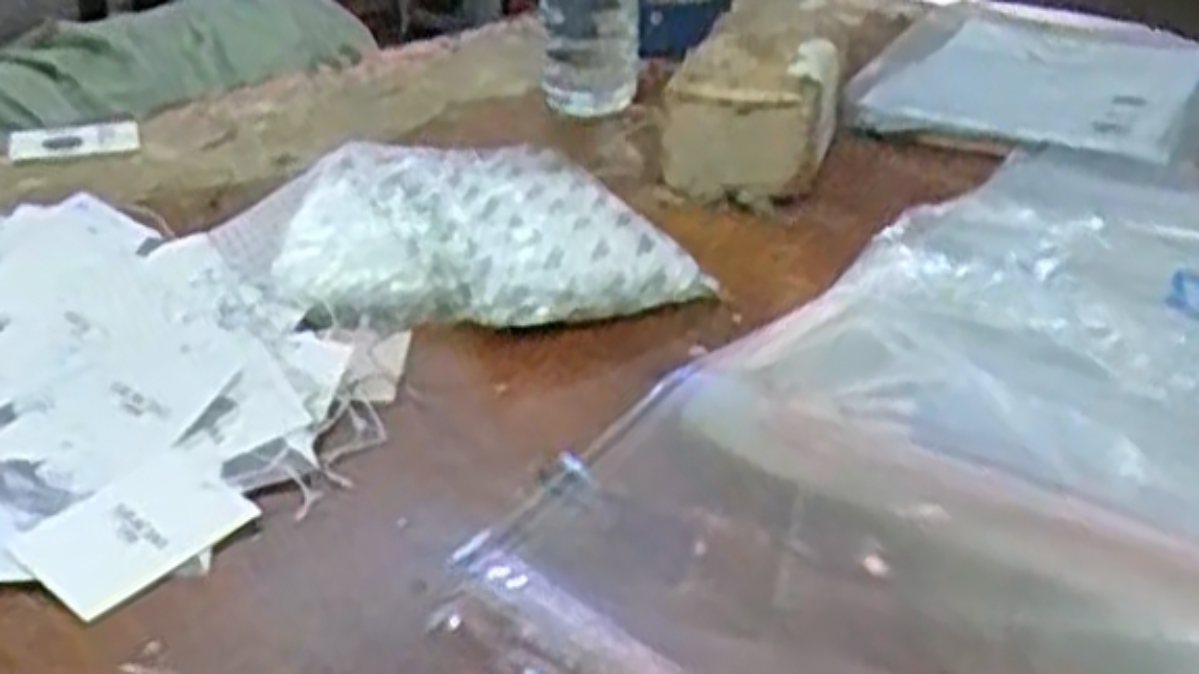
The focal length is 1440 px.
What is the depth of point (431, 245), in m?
0.87
